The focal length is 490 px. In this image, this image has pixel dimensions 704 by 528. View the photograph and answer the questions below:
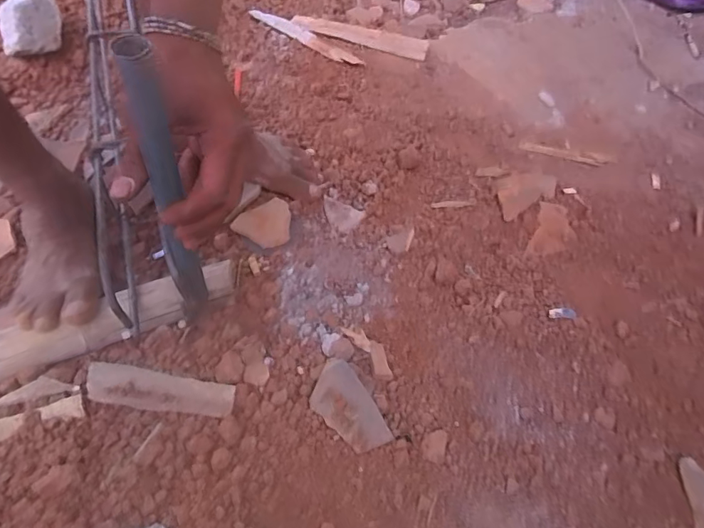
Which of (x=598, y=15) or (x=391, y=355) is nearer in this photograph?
(x=391, y=355)

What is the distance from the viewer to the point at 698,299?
0.58 meters

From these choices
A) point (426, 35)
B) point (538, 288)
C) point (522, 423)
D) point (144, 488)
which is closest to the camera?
point (144, 488)

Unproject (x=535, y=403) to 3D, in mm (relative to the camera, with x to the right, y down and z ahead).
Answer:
(182, 138, 497)

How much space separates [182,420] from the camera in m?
0.47

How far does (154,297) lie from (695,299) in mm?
606

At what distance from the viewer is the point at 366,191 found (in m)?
0.67

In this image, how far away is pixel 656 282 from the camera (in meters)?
0.58

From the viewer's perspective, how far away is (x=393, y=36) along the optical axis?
2.894 ft

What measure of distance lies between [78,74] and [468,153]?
663mm

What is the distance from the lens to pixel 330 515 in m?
0.44

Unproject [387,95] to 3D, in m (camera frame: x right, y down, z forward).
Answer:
(0.058, -0.275, 0.788)

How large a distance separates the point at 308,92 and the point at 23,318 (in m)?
0.52

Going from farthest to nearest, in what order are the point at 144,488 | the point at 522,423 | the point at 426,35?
the point at 426,35, the point at 522,423, the point at 144,488

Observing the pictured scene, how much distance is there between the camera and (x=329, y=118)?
75.2cm

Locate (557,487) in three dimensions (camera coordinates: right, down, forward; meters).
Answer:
(0.183, 0.199, 0.452)

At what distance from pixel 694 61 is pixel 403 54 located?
0.52m

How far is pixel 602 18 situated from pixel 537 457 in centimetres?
89.3

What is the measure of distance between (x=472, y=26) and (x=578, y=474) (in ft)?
2.62

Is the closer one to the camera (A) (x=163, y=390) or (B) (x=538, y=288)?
(A) (x=163, y=390)

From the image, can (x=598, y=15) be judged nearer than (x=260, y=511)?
No

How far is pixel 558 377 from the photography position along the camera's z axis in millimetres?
514

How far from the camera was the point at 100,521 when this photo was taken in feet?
1.36
